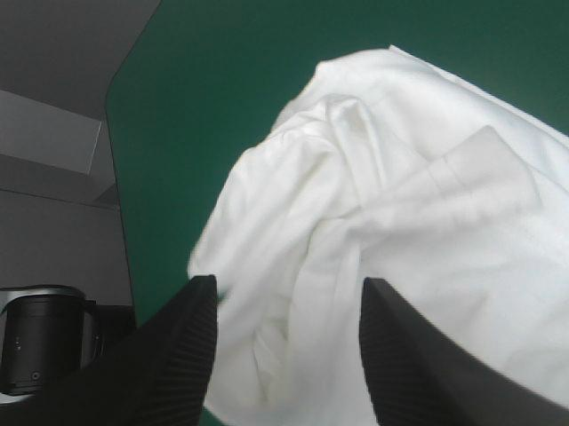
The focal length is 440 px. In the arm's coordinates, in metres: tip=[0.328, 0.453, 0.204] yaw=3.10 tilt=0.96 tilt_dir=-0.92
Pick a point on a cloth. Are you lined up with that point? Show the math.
Cloth: pixel (396, 173)
Going straight down, the gripper lands at: (451, 323)
Offset right in the picture ≈ -0.020 m
Offset up in the picture ≈ 0.078 m
Picture right, in the arm's axes = (cos(yaw), sin(yaw)) = (cos(3.10), sin(3.10)) = (-0.999, 0.042)
Picture up, in the arm's axes = (-sin(yaw), cos(yaw)) = (-0.042, -0.999)
Move = offset right × picture right + offset up × picture up = -0.020 × (-0.999, 0.042) + 0.078 × (-0.042, -0.999) = (0.017, -0.079) m
Target = tip + move = (0.328, 0.453) + (0.017, -0.079) = (0.345, 0.374) m
Distance to move = √(0.017² + (-0.079)²) = 0.081 m
Lined up (within 0.02 m)? 0.081 ≥ 0.02, so no
